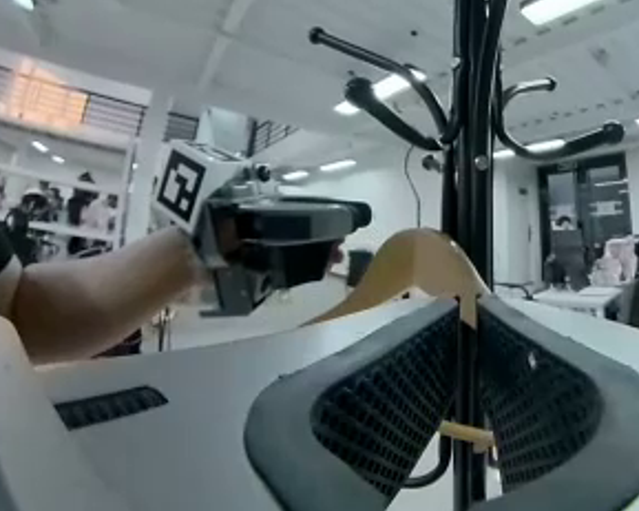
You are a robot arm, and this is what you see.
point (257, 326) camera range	4.34 metres.
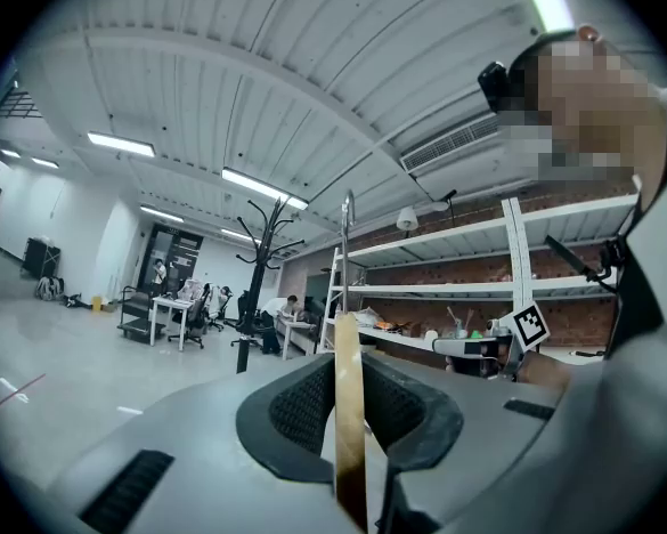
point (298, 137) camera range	1.64 metres.
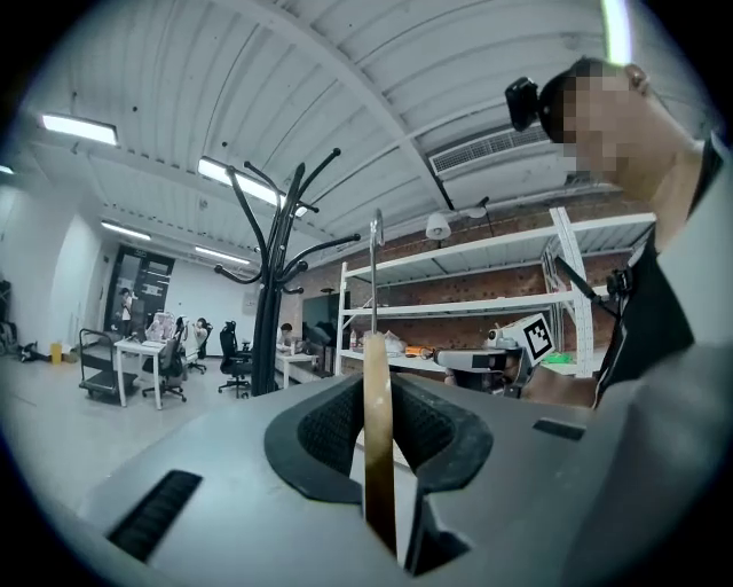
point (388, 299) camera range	2.23 metres.
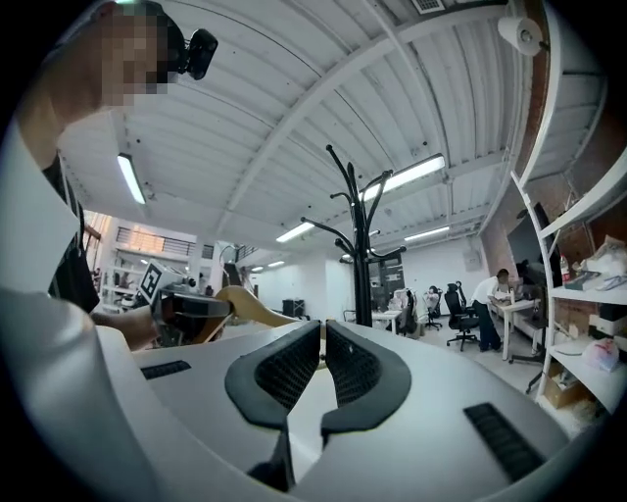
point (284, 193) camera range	2.45 metres.
